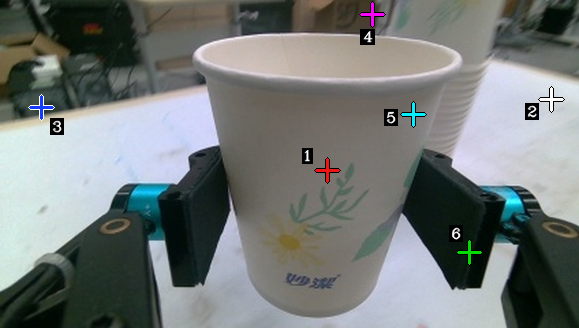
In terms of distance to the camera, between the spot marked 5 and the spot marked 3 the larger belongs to the spot marked 3.
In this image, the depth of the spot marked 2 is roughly 42 centimetres.
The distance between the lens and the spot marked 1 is 6 centimetres.
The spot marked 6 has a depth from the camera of 7 centimetres.
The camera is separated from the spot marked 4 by 245 centimetres.
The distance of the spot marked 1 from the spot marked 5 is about 2 centimetres.
